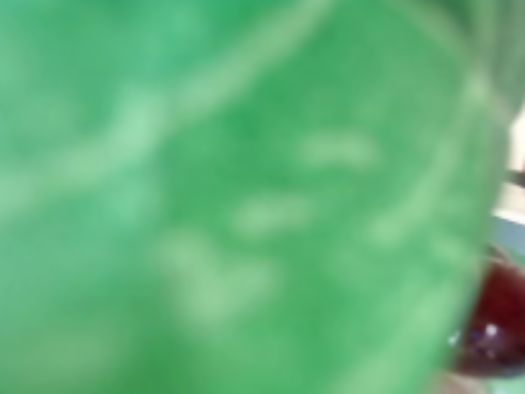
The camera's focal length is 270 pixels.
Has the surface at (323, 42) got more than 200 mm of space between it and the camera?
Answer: no
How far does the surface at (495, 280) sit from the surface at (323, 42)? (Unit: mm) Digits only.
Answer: 113
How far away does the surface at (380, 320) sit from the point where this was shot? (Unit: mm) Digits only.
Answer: 104
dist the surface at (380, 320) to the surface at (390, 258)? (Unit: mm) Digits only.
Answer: 26
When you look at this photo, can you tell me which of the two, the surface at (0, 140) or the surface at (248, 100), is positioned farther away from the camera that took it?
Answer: surface at (248, 100)
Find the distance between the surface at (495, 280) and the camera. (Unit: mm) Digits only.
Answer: 100
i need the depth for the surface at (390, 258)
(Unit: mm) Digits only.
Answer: 115
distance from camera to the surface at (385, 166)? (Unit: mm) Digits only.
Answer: 124
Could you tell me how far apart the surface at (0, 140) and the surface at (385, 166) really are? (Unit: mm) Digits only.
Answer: 129
